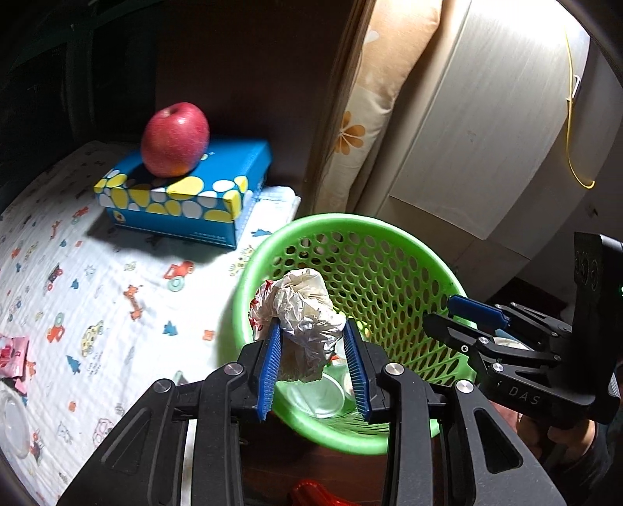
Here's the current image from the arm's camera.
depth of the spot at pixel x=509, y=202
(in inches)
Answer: Approximately 19.2 inches.
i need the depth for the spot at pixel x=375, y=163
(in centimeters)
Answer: Approximately 77.4 centimeters.
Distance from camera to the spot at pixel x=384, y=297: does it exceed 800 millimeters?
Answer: No.
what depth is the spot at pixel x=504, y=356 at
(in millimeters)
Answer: Approximately 99 millimeters.
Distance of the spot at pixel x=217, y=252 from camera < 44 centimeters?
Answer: Yes.
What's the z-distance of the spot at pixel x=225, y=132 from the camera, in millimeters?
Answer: Approximately 318 millimeters.
